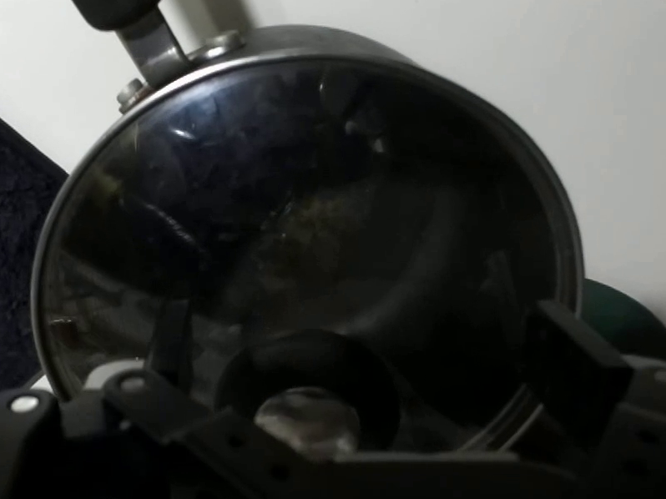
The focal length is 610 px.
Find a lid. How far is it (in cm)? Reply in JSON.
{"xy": [319, 197], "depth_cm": 32.3}
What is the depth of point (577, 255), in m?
0.202
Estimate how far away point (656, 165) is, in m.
0.316
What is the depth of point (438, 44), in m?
0.293
